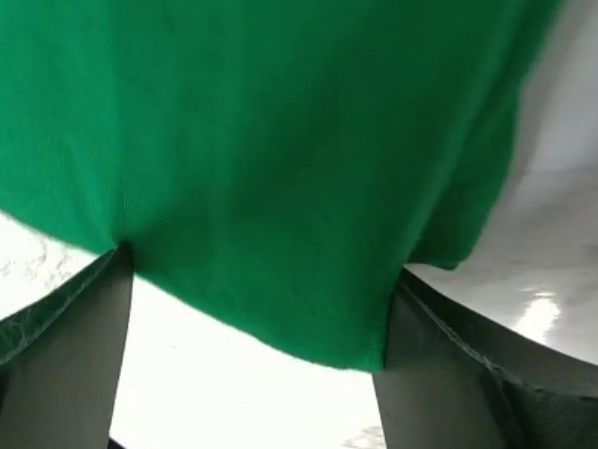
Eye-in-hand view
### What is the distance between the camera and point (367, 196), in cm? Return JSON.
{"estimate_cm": 12.8}

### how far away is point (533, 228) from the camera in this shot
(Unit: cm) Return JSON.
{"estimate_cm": 12.6}

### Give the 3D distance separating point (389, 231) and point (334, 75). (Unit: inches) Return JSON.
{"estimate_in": 1.4}

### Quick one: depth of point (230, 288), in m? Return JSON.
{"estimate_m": 0.160}

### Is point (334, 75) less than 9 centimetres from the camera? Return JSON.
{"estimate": false}

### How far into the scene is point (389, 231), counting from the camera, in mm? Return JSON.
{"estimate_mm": 131}

